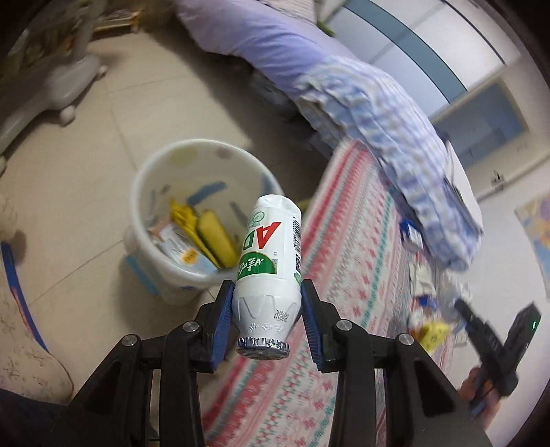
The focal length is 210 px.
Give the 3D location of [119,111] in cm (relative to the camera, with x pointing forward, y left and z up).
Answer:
(50.4, 52.3, 42.0)

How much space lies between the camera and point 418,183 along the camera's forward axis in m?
0.417

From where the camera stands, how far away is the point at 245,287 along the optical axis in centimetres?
10.0

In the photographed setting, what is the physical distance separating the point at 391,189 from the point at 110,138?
826 mm

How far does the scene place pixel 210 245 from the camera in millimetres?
336

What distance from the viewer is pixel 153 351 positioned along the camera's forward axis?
0.062m

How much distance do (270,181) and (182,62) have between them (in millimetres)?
1005

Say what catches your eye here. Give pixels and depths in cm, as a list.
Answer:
- beige tiled floor [103, 144]: 45.1 cm

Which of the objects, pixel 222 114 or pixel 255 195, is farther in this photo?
pixel 222 114

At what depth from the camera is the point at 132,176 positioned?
0.480 metres

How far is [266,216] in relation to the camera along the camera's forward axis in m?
0.131

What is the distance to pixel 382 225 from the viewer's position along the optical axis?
39.4 cm

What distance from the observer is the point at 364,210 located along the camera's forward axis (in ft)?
1.230

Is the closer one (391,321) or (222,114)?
(391,321)

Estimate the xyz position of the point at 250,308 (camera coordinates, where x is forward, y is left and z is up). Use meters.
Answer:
(0.093, 0.009, -0.035)

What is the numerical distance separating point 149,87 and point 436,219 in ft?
3.549

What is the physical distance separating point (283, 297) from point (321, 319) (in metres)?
0.022

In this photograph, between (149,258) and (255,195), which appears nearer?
(149,258)
